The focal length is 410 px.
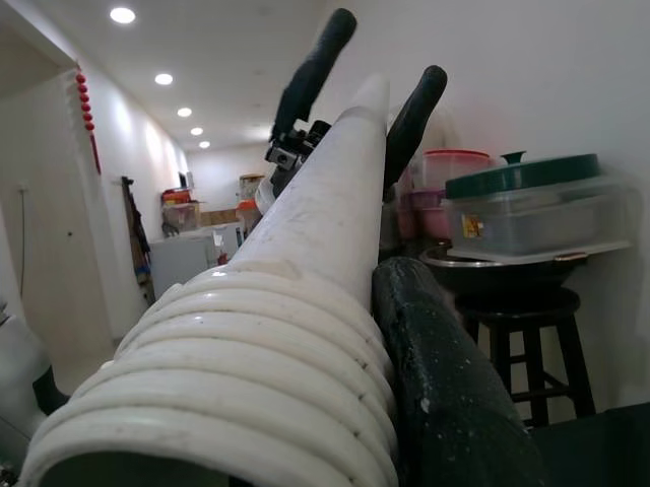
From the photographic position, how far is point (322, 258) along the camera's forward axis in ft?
0.28

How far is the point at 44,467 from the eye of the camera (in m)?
0.06

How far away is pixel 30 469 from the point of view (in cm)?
6.1

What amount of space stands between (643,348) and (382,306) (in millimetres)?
1020

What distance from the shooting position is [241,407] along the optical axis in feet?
0.20

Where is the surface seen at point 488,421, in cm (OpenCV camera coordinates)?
(2.5, 2.8, 6.3)

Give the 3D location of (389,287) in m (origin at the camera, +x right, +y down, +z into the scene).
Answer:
(0.013, 0.010, 0.082)

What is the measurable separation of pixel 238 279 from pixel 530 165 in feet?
2.78

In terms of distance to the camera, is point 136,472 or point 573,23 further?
point 573,23

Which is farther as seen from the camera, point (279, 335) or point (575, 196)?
point (575, 196)

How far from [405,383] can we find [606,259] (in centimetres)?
101.6

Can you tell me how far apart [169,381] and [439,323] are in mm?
46

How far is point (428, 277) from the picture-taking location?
0.281 ft

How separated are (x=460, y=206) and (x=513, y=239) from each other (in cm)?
15.6

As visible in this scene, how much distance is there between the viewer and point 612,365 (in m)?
0.92

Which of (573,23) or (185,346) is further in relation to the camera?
(573,23)

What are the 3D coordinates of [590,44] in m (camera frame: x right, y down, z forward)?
(0.558, -0.413, 0.858)

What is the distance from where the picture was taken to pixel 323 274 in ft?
0.26

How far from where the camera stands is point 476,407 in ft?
0.21

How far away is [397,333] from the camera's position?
7.5cm
